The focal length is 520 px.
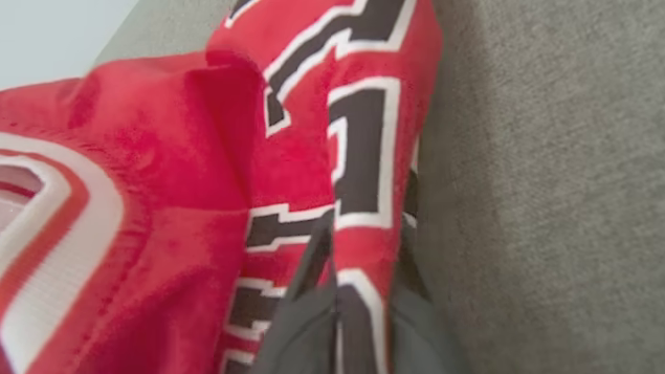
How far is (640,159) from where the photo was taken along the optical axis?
76 millimetres

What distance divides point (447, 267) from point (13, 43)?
66.1 cm

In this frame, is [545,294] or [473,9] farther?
[473,9]

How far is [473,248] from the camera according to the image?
0.100 metres

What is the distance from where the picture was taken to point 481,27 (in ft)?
0.361

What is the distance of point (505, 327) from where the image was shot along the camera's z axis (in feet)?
0.298

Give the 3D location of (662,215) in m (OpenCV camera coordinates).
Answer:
(0.049, 0.004, 0.072)

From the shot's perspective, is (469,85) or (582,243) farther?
(469,85)

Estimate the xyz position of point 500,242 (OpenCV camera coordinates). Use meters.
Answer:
(0.031, 0.010, 0.095)

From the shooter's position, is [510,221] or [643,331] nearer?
[643,331]

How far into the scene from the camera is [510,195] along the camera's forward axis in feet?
0.313

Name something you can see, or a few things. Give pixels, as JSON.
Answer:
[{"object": "garment", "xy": [151, 211]}]

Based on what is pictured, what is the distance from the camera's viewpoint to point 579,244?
8.2 centimetres

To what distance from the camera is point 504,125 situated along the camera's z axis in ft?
0.326

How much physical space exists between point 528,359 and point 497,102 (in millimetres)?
50

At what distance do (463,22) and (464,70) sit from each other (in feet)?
0.039

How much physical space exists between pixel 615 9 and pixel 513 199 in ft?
0.120

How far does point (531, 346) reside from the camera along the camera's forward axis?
3.38 inches
